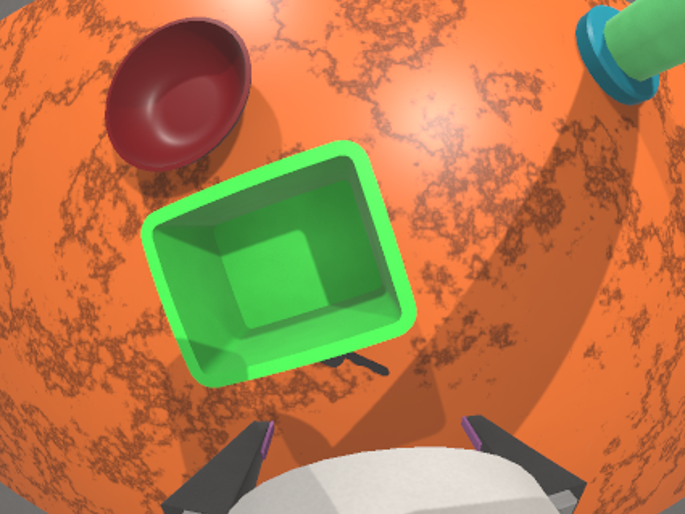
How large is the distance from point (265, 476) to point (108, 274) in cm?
19.2

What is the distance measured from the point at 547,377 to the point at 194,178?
0.944 feet

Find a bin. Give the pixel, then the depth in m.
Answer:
(279,266), 0.203 m

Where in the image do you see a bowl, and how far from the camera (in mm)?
(178, 94), 192 mm

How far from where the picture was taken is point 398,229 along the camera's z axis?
203mm

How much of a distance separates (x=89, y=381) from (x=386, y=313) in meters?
0.25

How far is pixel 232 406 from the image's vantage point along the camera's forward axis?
0.707 ft

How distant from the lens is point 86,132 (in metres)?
0.20

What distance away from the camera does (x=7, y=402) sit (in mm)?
223

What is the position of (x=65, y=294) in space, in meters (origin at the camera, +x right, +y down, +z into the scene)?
(-0.224, 0.031, 0.210)

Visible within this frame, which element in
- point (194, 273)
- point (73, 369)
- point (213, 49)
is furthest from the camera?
point (73, 369)

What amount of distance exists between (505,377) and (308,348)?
159 millimetres

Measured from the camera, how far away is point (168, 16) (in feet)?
0.62

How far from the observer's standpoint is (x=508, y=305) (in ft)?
0.68

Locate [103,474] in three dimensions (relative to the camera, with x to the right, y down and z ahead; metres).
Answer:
(-0.235, 0.214, 0.226)

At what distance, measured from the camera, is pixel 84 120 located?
0.646ft

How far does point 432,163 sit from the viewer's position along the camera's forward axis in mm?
199

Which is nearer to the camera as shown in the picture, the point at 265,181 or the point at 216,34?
the point at 265,181
